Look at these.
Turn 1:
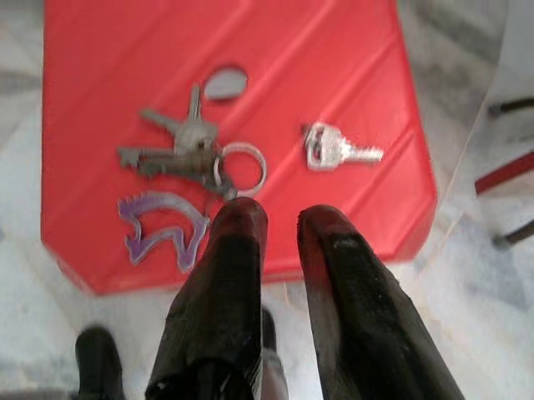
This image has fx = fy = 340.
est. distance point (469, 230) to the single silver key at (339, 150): 57 centimeters
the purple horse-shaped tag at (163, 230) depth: 21 centimeters
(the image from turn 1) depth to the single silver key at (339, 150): 21 centimeters
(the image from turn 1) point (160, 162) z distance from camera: 21 centimeters
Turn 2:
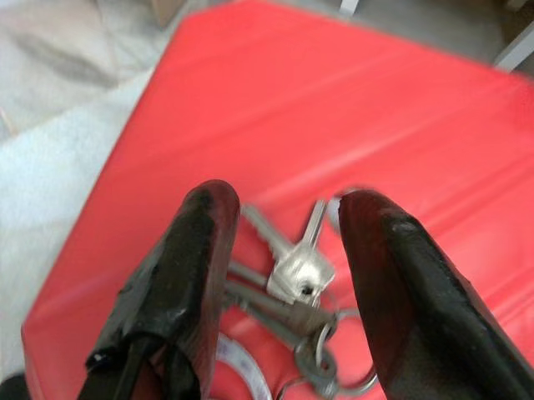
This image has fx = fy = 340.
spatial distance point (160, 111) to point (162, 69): 3 centimeters
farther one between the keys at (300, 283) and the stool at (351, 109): The stool
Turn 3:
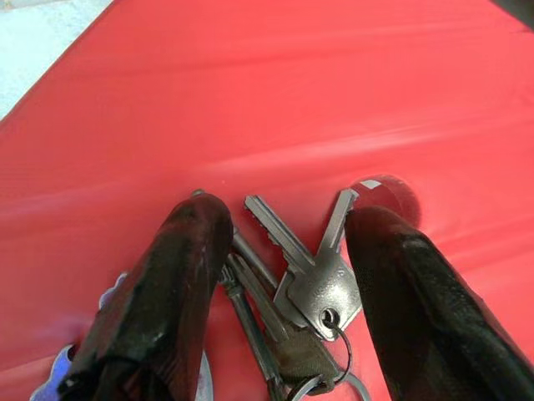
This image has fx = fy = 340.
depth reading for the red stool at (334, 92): 14 centimeters
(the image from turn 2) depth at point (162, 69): 19 centimeters
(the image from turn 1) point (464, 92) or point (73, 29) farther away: Point (464, 92)
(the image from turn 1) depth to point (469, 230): 65 centimeters
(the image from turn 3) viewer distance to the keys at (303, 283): 10 centimeters
